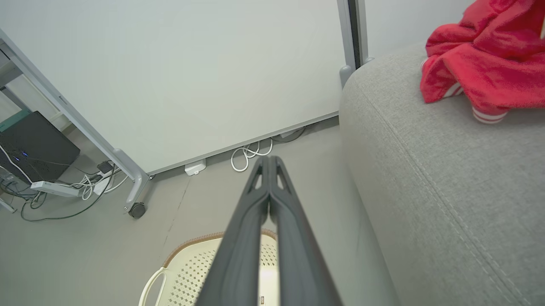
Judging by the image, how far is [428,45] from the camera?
0.878ft

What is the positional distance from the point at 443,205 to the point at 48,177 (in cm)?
226.2

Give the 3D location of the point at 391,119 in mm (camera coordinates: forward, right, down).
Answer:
(279, 164, -43)

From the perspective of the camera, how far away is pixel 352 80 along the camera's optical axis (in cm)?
42.1

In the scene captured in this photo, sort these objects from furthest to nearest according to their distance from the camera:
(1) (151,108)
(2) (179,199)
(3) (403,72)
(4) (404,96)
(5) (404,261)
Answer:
1. (2) (179,199)
2. (1) (151,108)
3. (3) (403,72)
4. (4) (404,96)
5. (5) (404,261)

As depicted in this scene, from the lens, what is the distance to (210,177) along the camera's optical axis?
87.7 cm

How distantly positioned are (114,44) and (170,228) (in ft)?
2.053

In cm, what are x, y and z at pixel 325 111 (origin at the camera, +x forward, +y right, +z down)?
(78.7, 20.5, -14.9)

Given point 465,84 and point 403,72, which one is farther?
point 403,72

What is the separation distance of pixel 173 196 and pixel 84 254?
409 millimetres

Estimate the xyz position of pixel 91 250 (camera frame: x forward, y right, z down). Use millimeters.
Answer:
(796, -719, 401)

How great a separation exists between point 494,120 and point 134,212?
103.7 centimetres

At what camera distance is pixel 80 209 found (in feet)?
3.475

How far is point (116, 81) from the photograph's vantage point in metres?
0.673

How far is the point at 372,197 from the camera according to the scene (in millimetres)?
321

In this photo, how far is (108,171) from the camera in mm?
1233

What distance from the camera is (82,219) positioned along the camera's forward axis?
3.241ft

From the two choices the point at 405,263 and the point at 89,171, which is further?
the point at 89,171

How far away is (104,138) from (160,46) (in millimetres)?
469

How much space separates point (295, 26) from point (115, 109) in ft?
2.256

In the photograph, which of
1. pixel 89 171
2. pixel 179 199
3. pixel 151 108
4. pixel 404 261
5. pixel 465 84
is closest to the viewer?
pixel 465 84

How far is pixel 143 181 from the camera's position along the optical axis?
912 millimetres

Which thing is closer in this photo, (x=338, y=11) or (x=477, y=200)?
(x=477, y=200)
